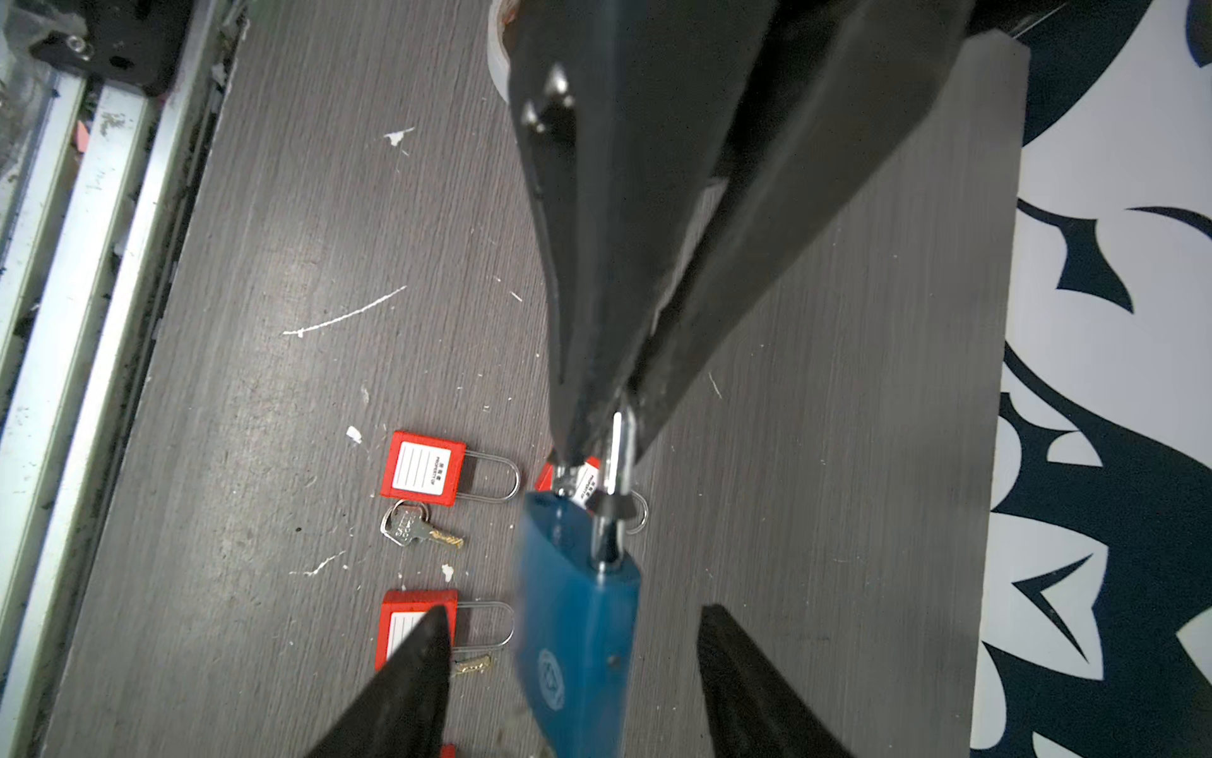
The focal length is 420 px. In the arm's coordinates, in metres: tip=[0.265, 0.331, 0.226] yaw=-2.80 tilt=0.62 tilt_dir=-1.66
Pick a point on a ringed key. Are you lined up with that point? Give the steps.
Ringed key: pixel (409, 525)
Spot straight below the gripper: (577, 624)
Offset right in the image ≈ -0.052 m
Offset up in the image ≈ -0.021 m (as if seen from straight overhead; perspective puts the point's pixel above the landing spot)
Image right, in the arm's axes = (cos(yaw), sin(yaw)) = (cos(-2.80), sin(-2.80)) = (-0.942, -0.335)
Image up, in the arm's axes = (-sin(yaw), cos(yaw)) = (0.335, -0.942)
Move = offset right * image right + offset up * image up = -0.052 * (-0.942, -0.335) + (-0.021) * (0.335, -0.942) = (0.042, 0.037) m
Target = tip + move = (0.265, 0.331) + (0.042, 0.037) = (0.307, 0.368) m
Length of the move = sqrt(0.042^2 + 0.037^2) = 0.056 m
Lined up (within 0.02 m)? 0.056 >= 0.02, so no
